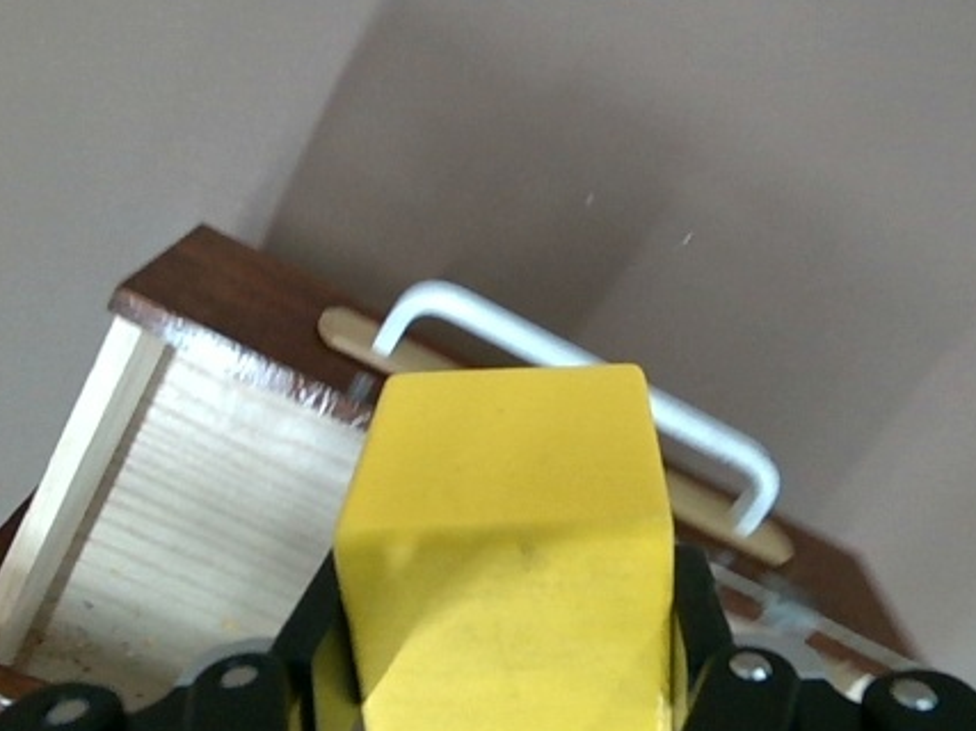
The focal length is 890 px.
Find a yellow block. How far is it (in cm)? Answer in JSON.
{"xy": [506, 515], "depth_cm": 12.5}
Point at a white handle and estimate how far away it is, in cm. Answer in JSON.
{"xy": [449, 302], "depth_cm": 31.4}
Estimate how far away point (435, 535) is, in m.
0.12
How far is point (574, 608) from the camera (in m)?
0.13
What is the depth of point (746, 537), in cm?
34.8
